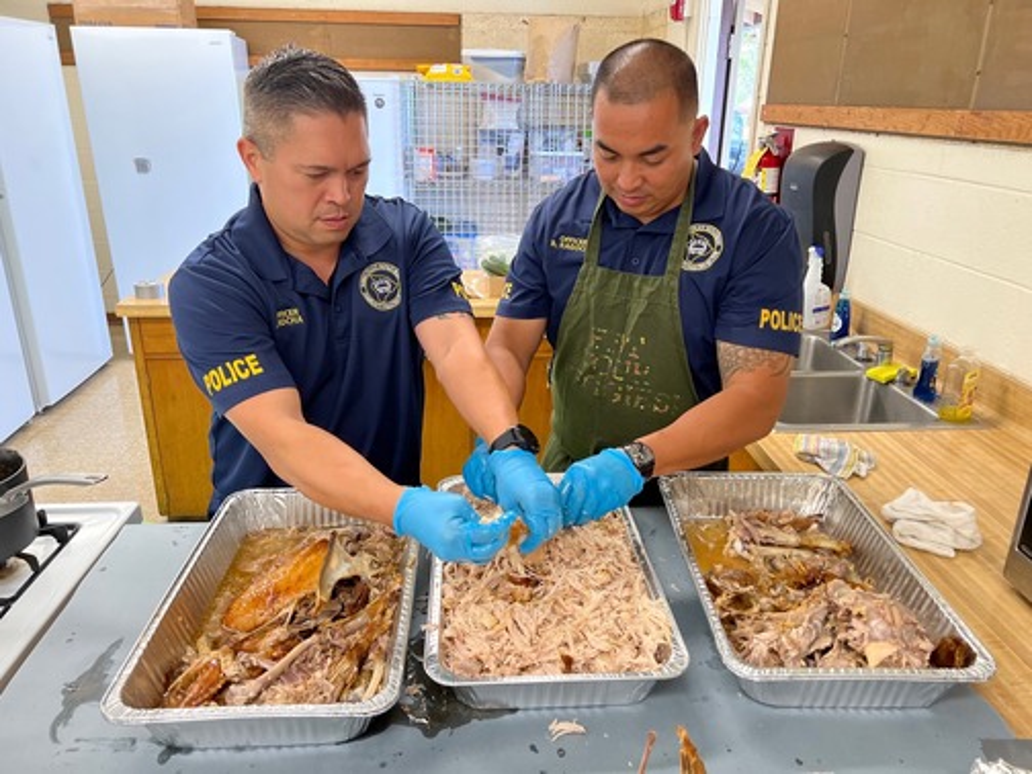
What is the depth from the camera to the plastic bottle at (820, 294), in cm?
307.8
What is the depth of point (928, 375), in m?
2.467
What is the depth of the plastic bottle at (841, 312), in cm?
300.4
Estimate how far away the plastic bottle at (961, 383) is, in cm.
237.0
